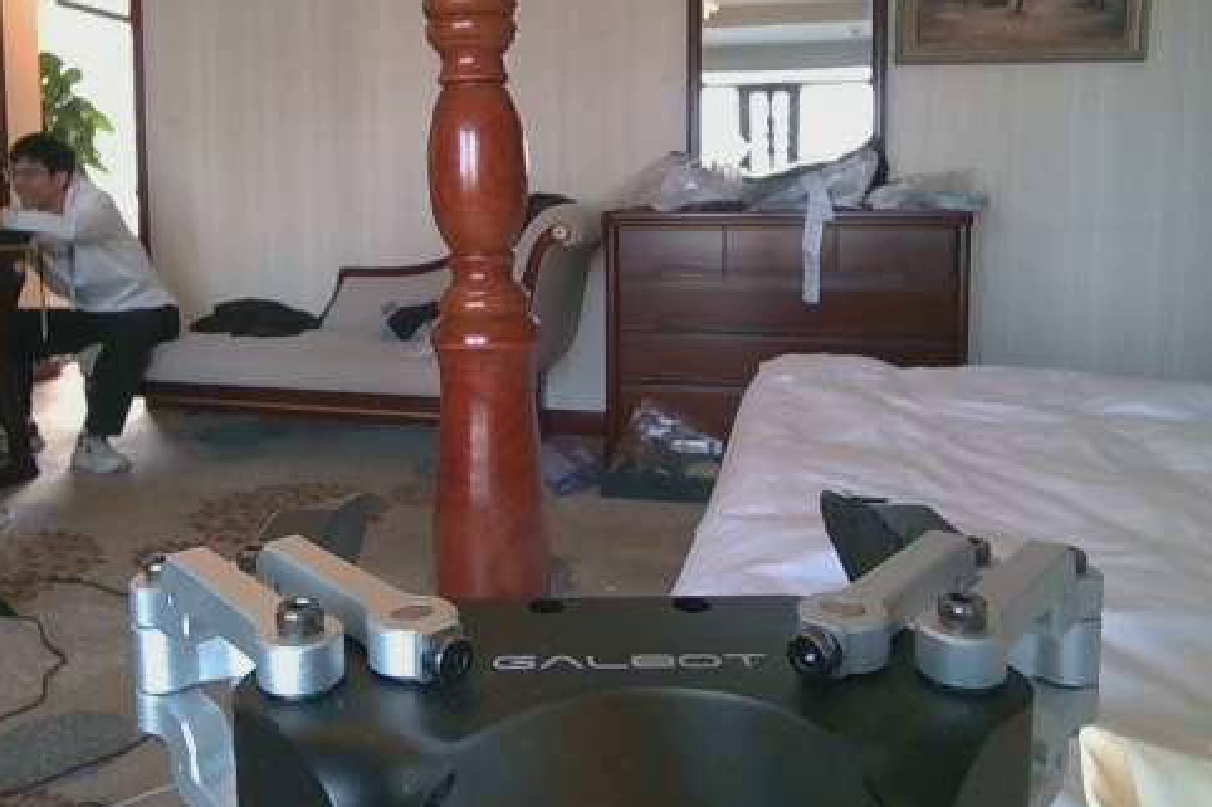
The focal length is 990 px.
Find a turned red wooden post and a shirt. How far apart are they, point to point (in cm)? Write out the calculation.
Turned red wooden post: at (486, 491), depth ≈ 79.2 cm
Shirt: at (96, 265), depth ≈ 352.6 cm
Offset across the image ≈ 157.4 cm
Depth offset = 352.6 − 79.2 = 273.4 cm
Distance = √(offset across the image² + depth offset²) = √(157.4² + 273.4²) = 315.5 cm
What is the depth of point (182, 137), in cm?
432.0
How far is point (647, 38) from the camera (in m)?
3.770
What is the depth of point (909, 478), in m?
1.083
